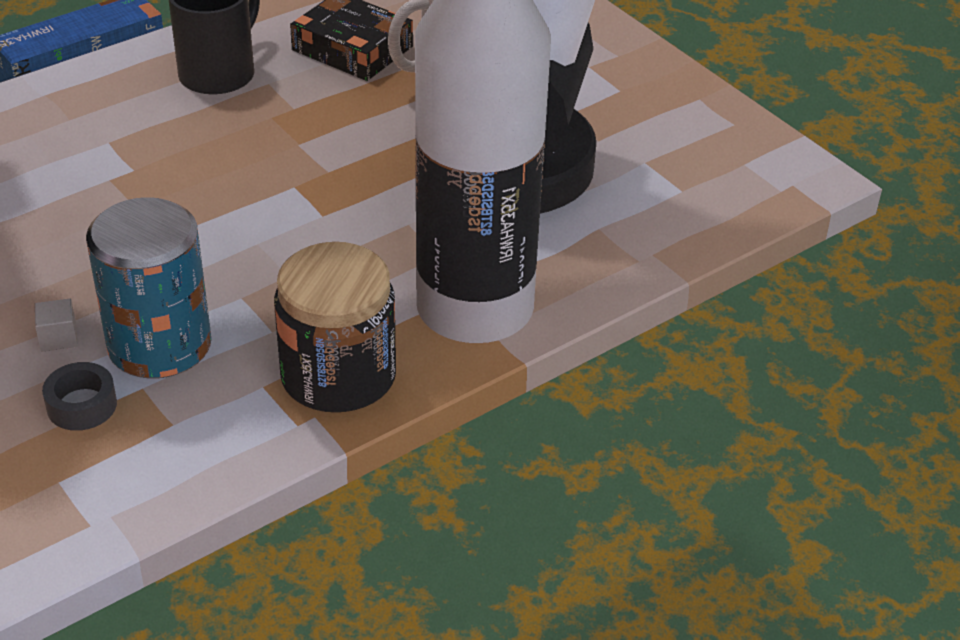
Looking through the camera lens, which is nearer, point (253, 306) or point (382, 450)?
point (382, 450)

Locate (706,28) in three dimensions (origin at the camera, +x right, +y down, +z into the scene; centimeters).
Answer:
(44.7, -57.6, 308.2)

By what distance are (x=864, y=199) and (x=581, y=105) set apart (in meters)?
0.26

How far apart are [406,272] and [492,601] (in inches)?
37.21

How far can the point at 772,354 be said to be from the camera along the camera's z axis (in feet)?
7.87

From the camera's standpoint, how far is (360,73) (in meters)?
1.38

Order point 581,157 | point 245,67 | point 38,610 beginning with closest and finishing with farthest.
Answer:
point 38,610 < point 581,157 < point 245,67

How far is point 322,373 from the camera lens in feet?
3.43

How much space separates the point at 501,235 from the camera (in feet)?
3.51

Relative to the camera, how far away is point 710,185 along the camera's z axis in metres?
1.28

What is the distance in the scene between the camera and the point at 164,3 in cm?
310.2

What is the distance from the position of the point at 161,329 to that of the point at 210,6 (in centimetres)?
41.7

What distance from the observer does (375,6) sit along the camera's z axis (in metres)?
1.42

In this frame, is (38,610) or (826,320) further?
(826,320)

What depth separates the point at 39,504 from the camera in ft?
3.32

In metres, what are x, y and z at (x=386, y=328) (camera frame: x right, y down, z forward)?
(-0.063, 0.006, 1.047)

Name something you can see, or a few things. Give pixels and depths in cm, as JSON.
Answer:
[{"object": "jar", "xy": [335, 327], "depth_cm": 102.2}, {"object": "cube", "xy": [55, 325], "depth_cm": 110.2}]

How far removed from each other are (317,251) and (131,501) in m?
0.21
